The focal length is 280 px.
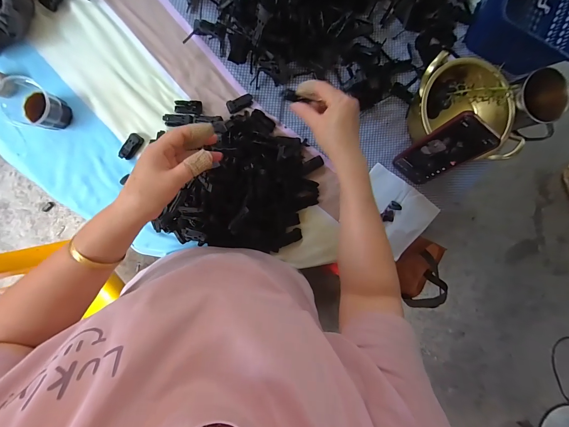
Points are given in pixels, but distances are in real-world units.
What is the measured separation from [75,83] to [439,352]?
6.133ft

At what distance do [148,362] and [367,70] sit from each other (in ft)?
1.839

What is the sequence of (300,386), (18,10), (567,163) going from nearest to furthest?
(300,386) → (18,10) → (567,163)

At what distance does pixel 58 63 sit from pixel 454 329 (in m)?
1.881

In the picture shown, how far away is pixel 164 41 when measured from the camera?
485mm

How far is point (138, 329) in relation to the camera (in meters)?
0.205

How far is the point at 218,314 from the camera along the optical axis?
233mm

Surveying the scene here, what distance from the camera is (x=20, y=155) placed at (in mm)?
473

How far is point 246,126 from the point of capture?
1.584 feet

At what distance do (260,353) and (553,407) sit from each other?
7.927 ft

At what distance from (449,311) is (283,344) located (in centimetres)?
158.1

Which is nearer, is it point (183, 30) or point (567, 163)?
point (183, 30)

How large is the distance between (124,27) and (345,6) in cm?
38.6

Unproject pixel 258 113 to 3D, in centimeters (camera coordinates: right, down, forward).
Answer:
(-4.6, -18.0, 49.7)

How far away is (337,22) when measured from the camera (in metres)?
0.471

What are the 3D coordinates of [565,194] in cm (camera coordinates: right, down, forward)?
(154.2, -10.6, 151.5)

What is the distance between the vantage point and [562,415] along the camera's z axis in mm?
1645

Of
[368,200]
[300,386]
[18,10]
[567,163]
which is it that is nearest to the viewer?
[300,386]

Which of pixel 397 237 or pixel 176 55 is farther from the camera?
pixel 397 237

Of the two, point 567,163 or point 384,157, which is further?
point 567,163

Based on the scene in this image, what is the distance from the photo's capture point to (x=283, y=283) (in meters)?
0.371

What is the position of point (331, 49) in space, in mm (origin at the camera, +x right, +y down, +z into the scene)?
(84, -292, 491)

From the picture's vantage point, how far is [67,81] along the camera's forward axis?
46.5 centimetres
